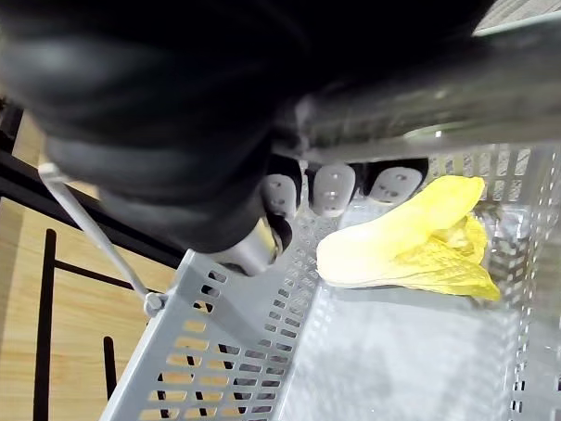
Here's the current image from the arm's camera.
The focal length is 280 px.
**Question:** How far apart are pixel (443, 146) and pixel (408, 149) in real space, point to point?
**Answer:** 7 millimetres

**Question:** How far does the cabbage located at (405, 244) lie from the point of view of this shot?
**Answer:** 262 millimetres

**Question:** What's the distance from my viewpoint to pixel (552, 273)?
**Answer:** 182 millimetres

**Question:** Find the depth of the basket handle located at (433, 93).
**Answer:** 56 millimetres

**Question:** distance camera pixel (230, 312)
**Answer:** 240 millimetres

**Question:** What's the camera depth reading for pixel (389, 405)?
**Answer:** 252 millimetres

